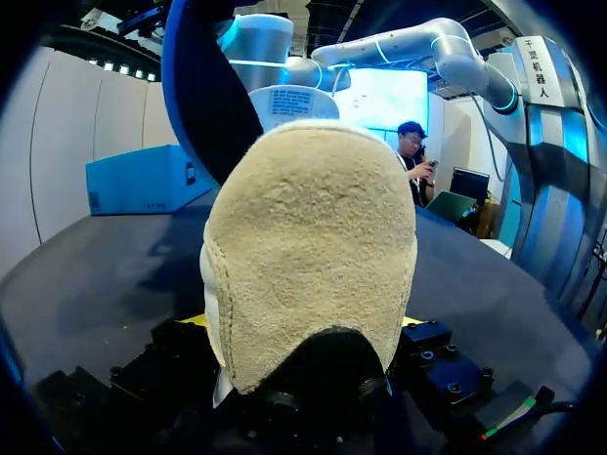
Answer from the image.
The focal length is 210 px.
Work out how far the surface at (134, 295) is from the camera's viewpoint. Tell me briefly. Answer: The surface at (134, 295) appears at a camera distance of 13.6 centimetres.
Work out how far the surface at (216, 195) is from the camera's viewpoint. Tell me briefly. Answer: The surface at (216, 195) appears at a camera distance of 51.8 centimetres.
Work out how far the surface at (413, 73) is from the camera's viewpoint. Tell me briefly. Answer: The surface at (413, 73) appears at a camera distance of 127.5 centimetres.
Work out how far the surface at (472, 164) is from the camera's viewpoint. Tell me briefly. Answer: The surface at (472, 164) appears at a camera distance of 217.1 centimetres.
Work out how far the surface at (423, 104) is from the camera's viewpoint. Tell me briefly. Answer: The surface at (423, 104) appears at a camera distance of 134.7 centimetres.
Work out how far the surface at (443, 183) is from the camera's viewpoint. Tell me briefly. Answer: The surface at (443, 183) appears at a camera distance of 222.3 centimetres.
